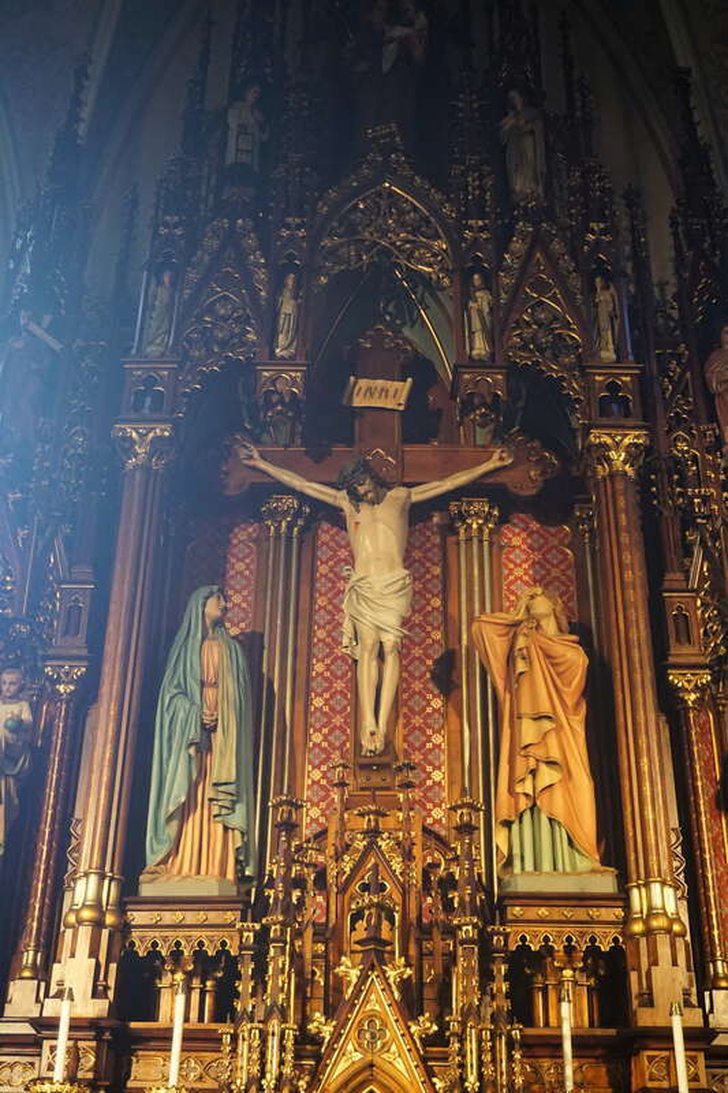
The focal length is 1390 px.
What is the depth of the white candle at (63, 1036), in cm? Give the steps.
Edge pixels: (68, 988), (58, 1083)
Real span ≈ 42.0 cm
Span in pixels = √((68 - 58)² + (1083 - 988)²) = 96 px
Distance = focal length · real span / span in pixels = 1390 · 42.0 / 96 = 608.1 cm
